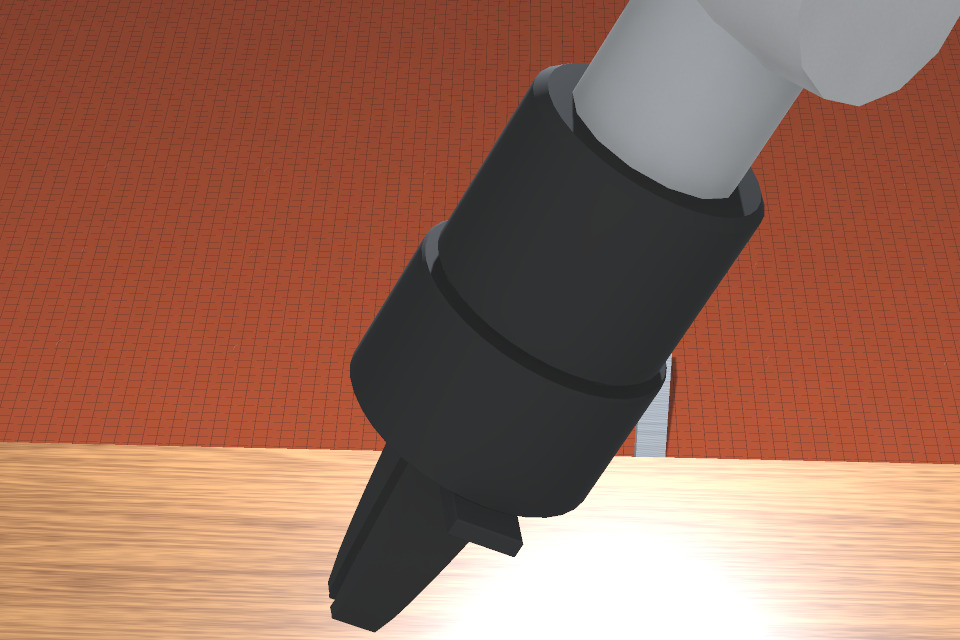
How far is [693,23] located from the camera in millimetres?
698

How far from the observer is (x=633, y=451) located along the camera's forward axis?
289.3 cm

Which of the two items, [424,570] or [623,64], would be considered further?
[424,570]

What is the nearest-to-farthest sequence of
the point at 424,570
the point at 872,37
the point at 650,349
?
the point at 872,37, the point at 650,349, the point at 424,570

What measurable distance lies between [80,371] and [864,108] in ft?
3.79

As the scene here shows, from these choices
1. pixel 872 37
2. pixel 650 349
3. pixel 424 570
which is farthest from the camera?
pixel 424 570

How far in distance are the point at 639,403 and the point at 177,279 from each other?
245.2cm

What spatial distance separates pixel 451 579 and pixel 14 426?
5.116 feet

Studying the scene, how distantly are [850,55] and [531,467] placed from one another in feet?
0.49

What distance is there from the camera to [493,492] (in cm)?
75.3

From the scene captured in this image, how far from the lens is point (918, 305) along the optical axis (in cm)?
314.6

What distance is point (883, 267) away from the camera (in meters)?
3.22

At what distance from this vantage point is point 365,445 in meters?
2.90

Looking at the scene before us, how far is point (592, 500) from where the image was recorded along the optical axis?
1.50 meters

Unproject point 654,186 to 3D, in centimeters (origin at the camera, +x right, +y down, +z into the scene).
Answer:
(4.7, -3.6, 71.4)

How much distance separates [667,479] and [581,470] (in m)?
0.76

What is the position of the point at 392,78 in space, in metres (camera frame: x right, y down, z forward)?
(-0.118, -0.326, 3.601)

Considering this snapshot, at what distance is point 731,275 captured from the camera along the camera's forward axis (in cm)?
319.6

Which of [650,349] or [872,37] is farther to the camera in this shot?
[650,349]

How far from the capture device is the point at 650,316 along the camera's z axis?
2.396ft

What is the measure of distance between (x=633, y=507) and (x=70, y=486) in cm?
31.6

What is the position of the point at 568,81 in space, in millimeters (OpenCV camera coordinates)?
(25, -66, 740)
